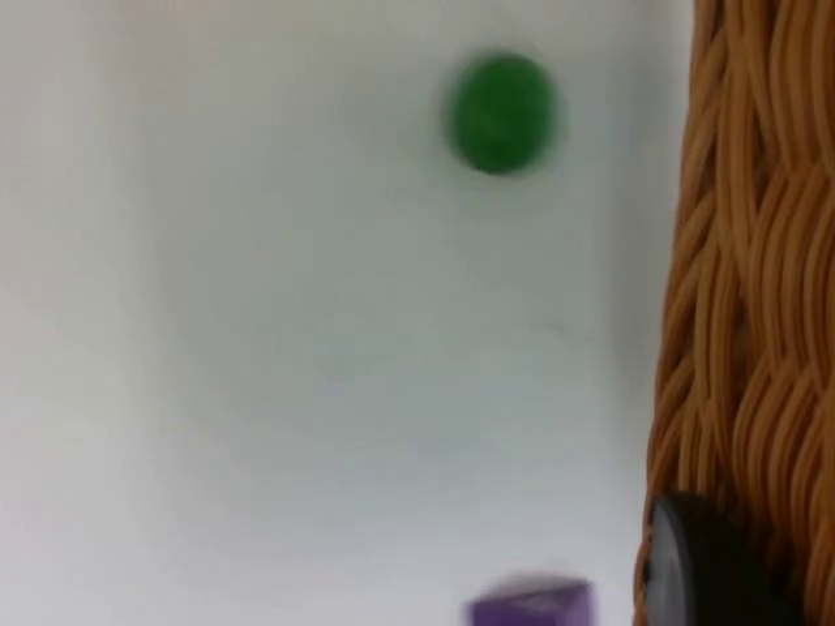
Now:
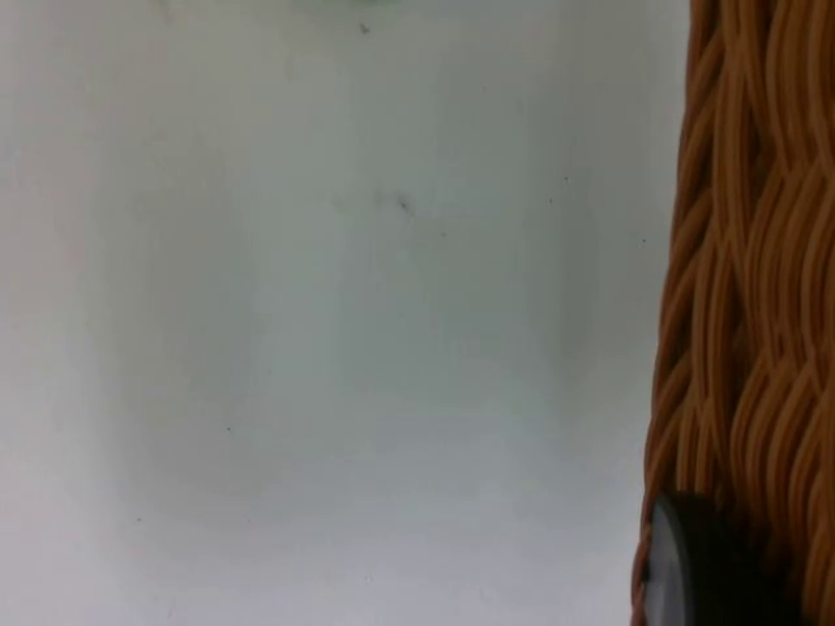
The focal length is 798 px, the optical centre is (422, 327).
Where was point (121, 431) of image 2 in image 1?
[352, 537]
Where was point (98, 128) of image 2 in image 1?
[314, 307]
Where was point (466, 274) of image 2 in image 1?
[614, 373]
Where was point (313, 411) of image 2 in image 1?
[497, 506]
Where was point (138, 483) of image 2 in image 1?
[368, 577]
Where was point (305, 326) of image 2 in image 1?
[483, 437]
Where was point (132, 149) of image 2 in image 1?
[339, 318]
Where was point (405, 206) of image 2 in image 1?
[555, 325]
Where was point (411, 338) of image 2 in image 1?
[572, 435]
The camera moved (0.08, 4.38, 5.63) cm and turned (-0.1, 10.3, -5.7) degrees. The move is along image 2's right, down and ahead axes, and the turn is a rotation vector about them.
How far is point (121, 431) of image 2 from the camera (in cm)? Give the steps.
Match in image 1: (352, 537)
Lens distortion: small
With the camera's turn undone = (352, 537) rotated by (0.1, -10.3, 5.7) degrees = (182, 527)
Disparity in y = 527 - 431 = 96 px
Pixels from centre = 527 - 327 = 200 px
Depth = (focal length * move down - pixels from centre * move ahead) / disparity = (798 * 4.38 - 200 * 5.63) / 96 = (3495.24 - 1126) / 96 = 2369.24 / 96 = 24.7 cm
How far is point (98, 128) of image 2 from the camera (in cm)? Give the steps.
Match in image 1: (314, 307)
Lens distortion: small
With the camera's turn undone = (314, 307) rotated by (0.1, -10.3, 5.7) degrees = (166, 286)
Disparity in y = 286 - 128 = 158 px
Pixels from centre = 286 - 327 = -41 px
Depth = (focal length * move down - pixels from centre * move ahead) / disparity = (798 * 4.38 - (-41) * 5.63) / 158 = (3495.24 - (-230.83)) / 158 = 3726.07 / 158 = 23.6 cm
